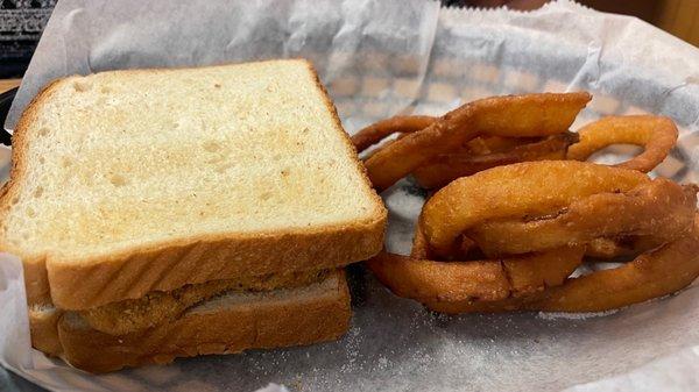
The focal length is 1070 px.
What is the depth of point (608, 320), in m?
0.39
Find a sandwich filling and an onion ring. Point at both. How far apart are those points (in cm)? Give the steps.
Sandwich filling: at (184, 300), depth ≈ 36.1 cm
Onion ring: at (515, 196), depth ≈ 36.1 cm
Gap across the image ≈ 11.7 cm
Depth gap = 36.1 - 36.1 = 0.0 cm
Total distance = √(gap across the image² + depth gap²) = √(11.7² + 0.0²) = 11.7 cm
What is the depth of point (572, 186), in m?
0.36
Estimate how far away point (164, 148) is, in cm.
39.2
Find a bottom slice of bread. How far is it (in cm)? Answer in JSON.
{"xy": [217, 328], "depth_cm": 36.8}
